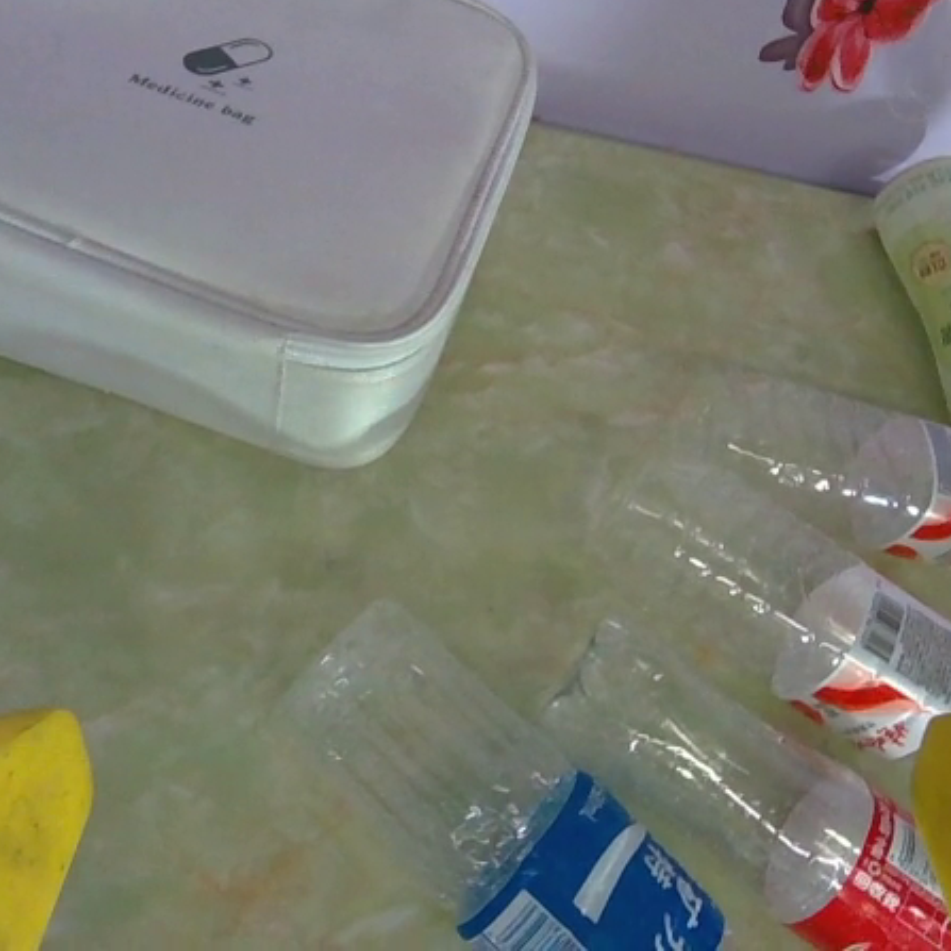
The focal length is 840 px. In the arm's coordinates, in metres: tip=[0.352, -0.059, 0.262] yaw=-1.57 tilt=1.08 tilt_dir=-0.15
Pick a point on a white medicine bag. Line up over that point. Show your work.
White medicine bag: pixel (171, 162)
Going straight down, the gripper lands at: (314, 865)
Error right in the image: about -0.092 m
Error up in the image: about 0.228 m
Image right, in the arm's axes = (cos(yaw), sin(yaw)) = (cos(-1.57), sin(-1.57)) = (0.001, -1.000)
Image up, in the arm's axes = (-sin(yaw), cos(yaw)) = (1.000, 0.001)
Move = error right * image right + error up * image up = -0.092 * (0.001, -1.000) + 0.228 * (1.000, 0.001) = (0.228, 0.092) m
Target = tip + move = (0.352, -0.059) + (0.228, 0.092) = (0.580, 0.033) m
Distance to move = sqrt(0.228^2 + 0.092^2) = 0.246 m
Lined up before moving (within 0.02 m)? 0.246 >= 0.02, so no
